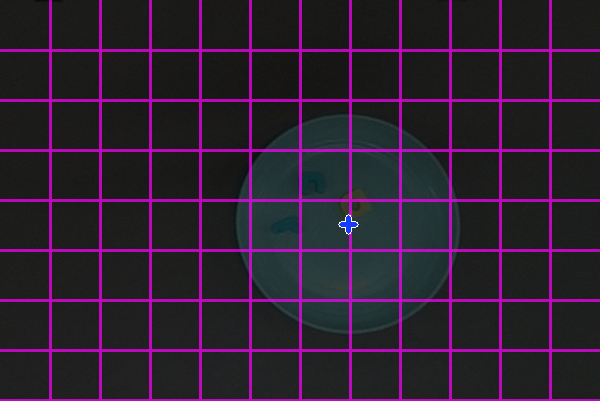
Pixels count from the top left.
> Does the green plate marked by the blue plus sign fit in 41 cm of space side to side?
yes
